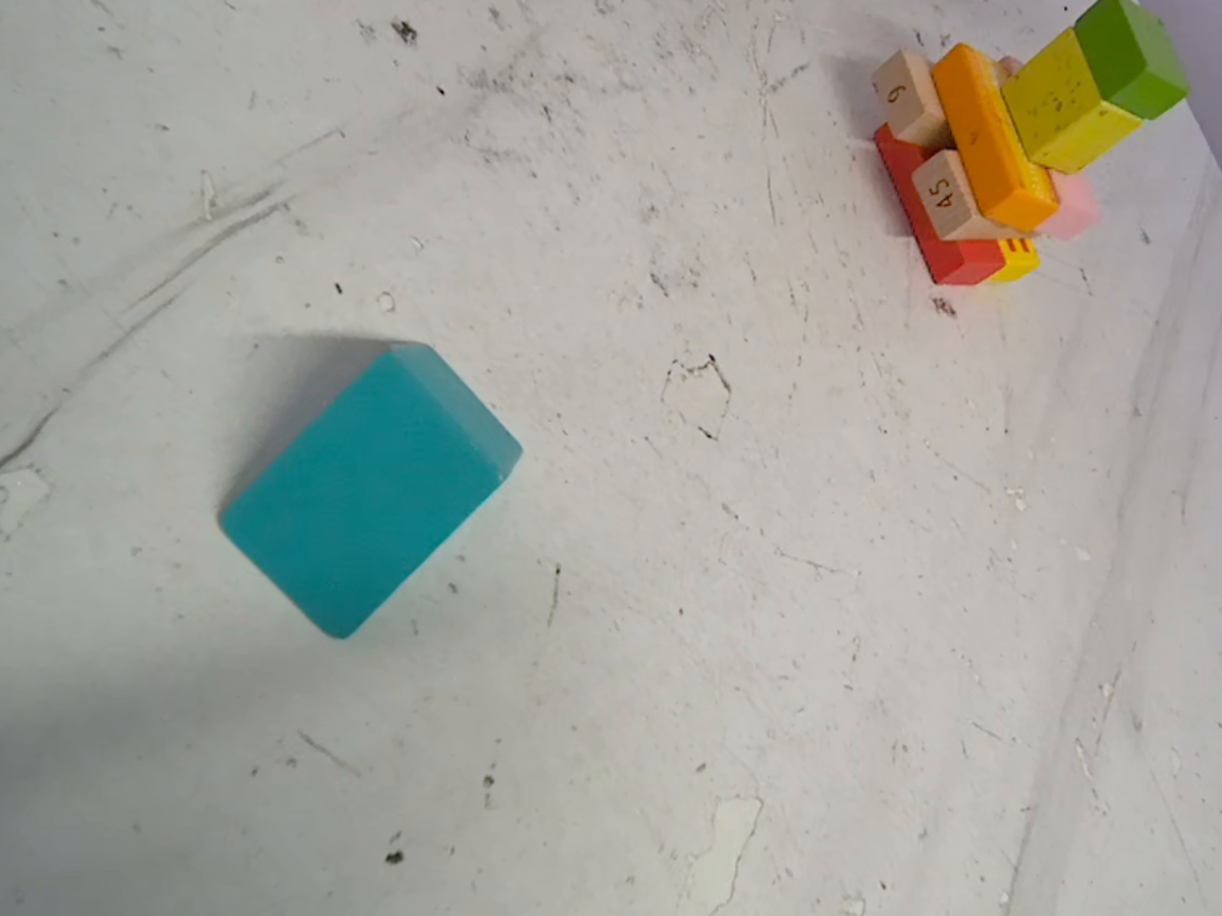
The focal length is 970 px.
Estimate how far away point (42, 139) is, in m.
0.17
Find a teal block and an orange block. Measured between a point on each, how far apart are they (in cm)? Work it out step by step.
Teal block: at (402, 458), depth: about 16.7 cm
Orange block: at (1013, 191), depth: about 31.8 cm
Gap across the image: about 17.7 cm
Depth gap = 31.8 - 16.7 = 15.1 cm
Straight-line distance = sqrt(gap across the image^2 + depth gap^2) = sqrt(17.7^2 + 15.1^2) = 23.3 cm
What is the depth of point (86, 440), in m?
0.16
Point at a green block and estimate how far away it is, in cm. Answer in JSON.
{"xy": [1118, 29], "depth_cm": 30.4}
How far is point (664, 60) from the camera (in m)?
0.29
